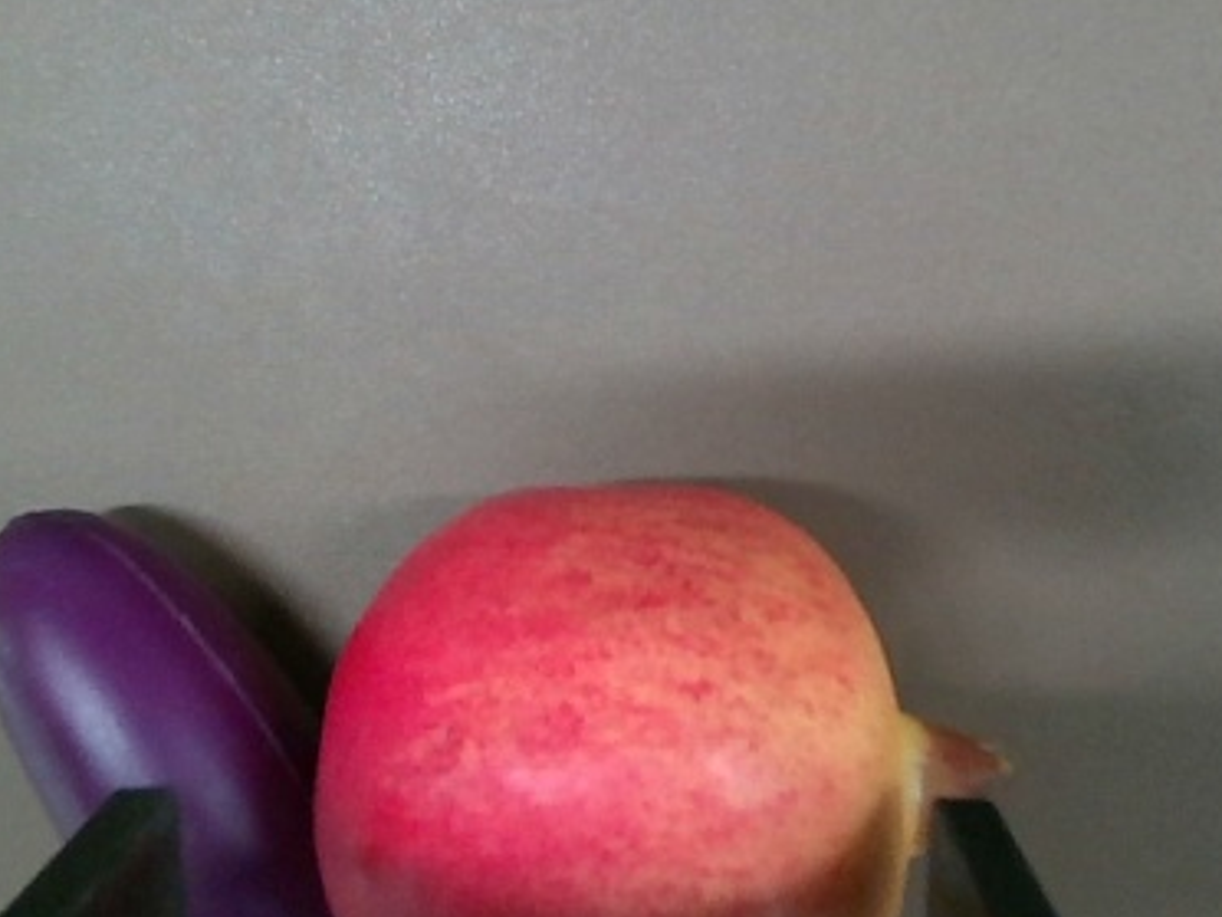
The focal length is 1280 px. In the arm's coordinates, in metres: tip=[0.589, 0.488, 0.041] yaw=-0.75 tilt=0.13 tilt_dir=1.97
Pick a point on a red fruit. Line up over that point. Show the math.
Red fruit: at (619, 780)
Spot straight below the gripper: (565, 826)
Offset right in the picture: about 0.011 m
Offset up in the picture: about 0.018 m
Picture right, in the arm's axes = (cos(yaw), sin(yaw)) = (cos(-0.75), sin(-0.75)) = (0.732, -0.682)
Picture up, in the arm's axes = (-sin(yaw), cos(yaw)) = (0.682, 0.732)
Move = offset right * picture right + offset up * picture up = 0.011 * (0.732, -0.682) + 0.018 * (0.682, 0.732) = (0.020, 0.006) m
New position = tip + move = (0.589, 0.488) + (0.020, 0.006) = (0.609, 0.494) m
Distance to move = sqrt(0.020^2 + 0.006^2) = 0.021 m
Lined up already (within 0.02 m)? 0.021 >= 0.02, so no
